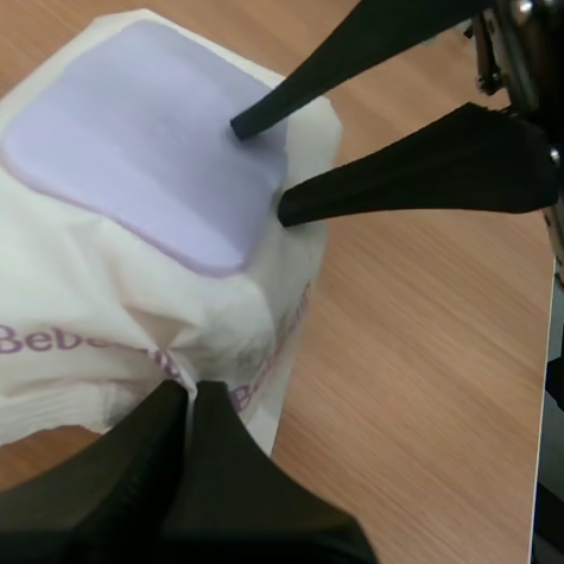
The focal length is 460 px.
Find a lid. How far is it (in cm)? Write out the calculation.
Position in the image: (146, 143)
Opposite edges: (52, 83), (274, 195)
Apparent size = √((274 - 52)² + (195 - 83)²) = 249 px
Physical size ≈ 7.5 cm
Distance = focal length × physical size / apparent size = 460 × 7.5 / 249 = 13.9 cm
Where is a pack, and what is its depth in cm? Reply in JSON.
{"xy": [35, 303], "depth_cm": 11.1}
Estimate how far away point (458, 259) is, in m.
0.31
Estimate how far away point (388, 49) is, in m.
0.12
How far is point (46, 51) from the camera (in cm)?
25.7
